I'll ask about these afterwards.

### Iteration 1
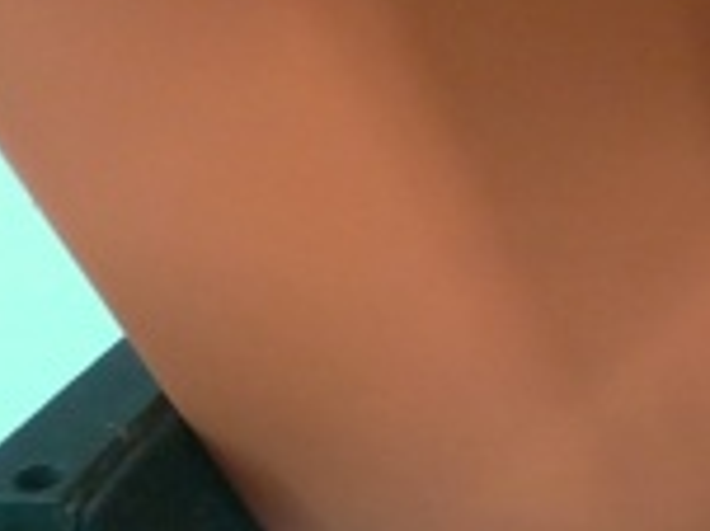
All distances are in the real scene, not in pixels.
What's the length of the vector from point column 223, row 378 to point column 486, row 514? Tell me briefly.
roughly 20 millimeters
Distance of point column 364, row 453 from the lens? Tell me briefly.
Around 69 millimeters.

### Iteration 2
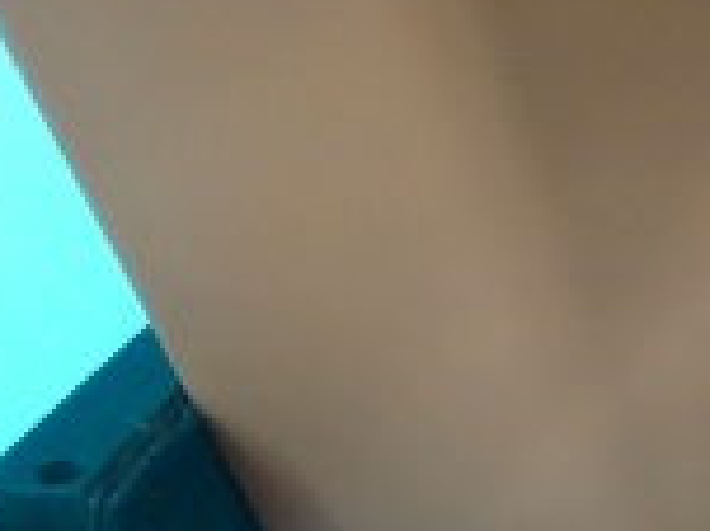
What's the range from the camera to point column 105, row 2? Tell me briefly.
I'd estimate 48 millimeters.
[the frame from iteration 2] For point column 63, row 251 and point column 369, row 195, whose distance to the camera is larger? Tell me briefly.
Point column 63, row 251.
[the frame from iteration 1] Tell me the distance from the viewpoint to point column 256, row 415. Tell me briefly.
It's roughly 69 millimeters from the lens.
